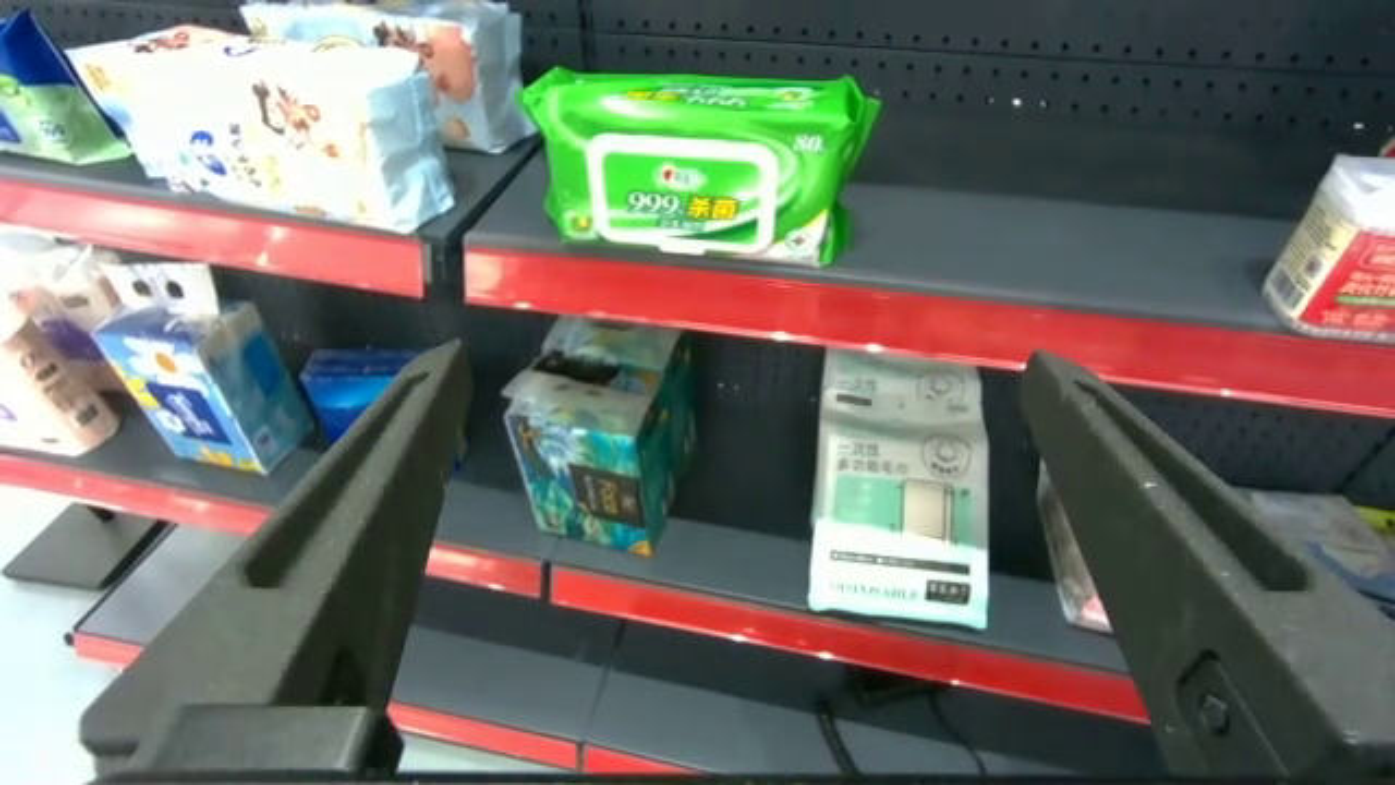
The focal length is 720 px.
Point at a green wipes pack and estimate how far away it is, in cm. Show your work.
Pixel: (700, 162)
Edge pixels: (550, 160), (848, 172)
Size in pixels = sqrt((848 - 550)^2 + (172 - 160)^2) = 298 px
Actual size: about 17.7 cm
Distance from the camera = focal length * actual size / size in pixels = 720 * 17.7 / 298 = 42.8 cm
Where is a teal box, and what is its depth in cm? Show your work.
Pixel: (197, 363)
Edge pixels: (164, 310), (273, 467)
Size in pixels = sqrt((273 - 164)^2 + (467 - 310)^2) = 191 px
Actual size: about 19.1 cm
Distance from the camera = focal length * actual size / size in pixels = 720 * 19.1 / 191 = 72.0 cm
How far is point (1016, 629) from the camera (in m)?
0.691
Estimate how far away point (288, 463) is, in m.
0.809
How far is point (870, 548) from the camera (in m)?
0.695
